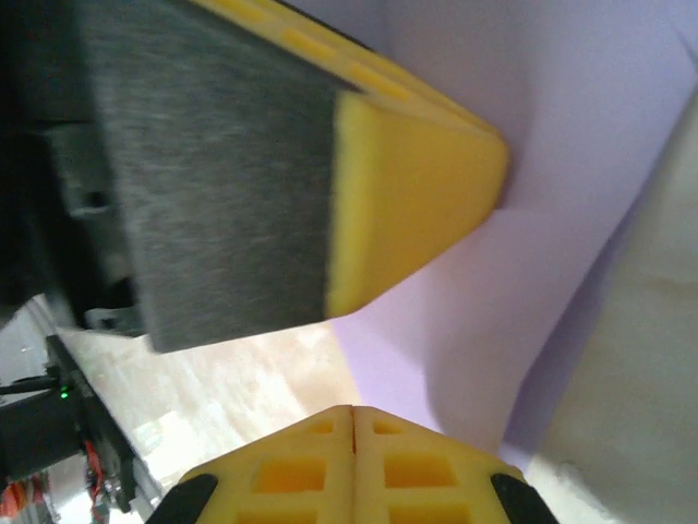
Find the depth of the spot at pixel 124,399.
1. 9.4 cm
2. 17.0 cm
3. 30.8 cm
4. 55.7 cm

3

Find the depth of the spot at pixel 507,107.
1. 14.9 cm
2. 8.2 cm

2

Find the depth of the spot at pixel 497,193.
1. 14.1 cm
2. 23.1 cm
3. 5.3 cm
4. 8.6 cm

4

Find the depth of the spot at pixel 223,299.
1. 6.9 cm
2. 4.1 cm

1

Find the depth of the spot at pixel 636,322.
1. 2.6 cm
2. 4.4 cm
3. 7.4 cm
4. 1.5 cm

3

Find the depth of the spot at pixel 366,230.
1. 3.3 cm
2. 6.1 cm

2

